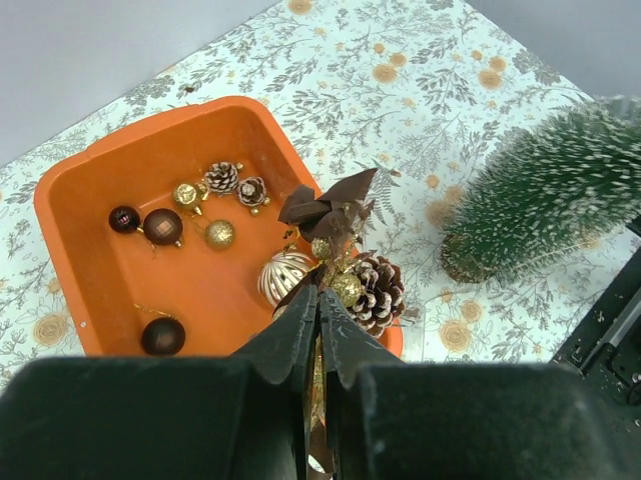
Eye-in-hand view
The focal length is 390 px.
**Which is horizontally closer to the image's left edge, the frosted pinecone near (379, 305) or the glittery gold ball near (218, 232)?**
the glittery gold ball

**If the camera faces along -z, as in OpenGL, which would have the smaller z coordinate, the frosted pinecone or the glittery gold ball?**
the glittery gold ball

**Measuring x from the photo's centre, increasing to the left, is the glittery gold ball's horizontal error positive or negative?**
positive

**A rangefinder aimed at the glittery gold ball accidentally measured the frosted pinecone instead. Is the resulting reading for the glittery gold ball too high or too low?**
too low

